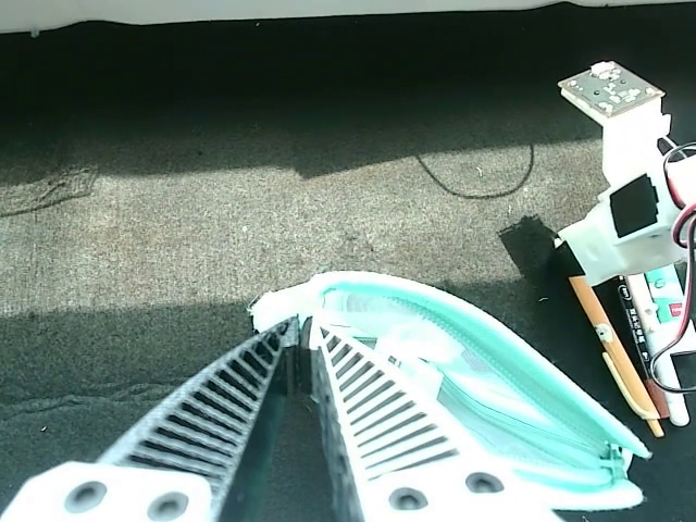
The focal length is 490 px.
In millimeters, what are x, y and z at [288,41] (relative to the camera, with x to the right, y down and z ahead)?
(-30, -131, 310)

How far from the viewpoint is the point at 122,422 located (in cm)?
27.2

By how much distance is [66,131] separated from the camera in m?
0.290

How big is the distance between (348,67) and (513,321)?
0.615 ft

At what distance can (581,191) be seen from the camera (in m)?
0.314

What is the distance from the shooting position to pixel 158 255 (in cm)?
28.4

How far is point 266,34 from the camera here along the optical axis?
310mm

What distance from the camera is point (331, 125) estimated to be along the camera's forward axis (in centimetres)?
30.4

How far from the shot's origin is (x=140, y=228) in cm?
28.5

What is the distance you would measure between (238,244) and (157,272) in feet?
0.159

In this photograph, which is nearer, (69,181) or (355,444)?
(355,444)

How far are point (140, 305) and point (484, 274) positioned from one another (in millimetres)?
203

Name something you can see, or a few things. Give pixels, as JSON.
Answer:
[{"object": "thin dark cable", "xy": [479, 197]}, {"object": "teal pouch", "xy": [479, 404]}]

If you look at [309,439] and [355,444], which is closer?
[355,444]

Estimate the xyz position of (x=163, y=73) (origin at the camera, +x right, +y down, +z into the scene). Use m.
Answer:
(-0.105, -0.108, 0.300)

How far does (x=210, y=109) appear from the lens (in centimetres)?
29.9

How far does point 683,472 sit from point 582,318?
0.106 meters

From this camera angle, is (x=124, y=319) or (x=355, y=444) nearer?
(x=355, y=444)
